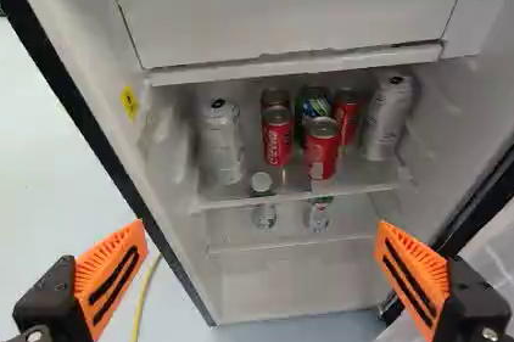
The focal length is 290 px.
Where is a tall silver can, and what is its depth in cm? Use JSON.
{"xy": [391, 102], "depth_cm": 45.3}
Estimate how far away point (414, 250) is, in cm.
14.6
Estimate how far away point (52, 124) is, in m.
1.322
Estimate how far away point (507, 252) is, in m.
0.296
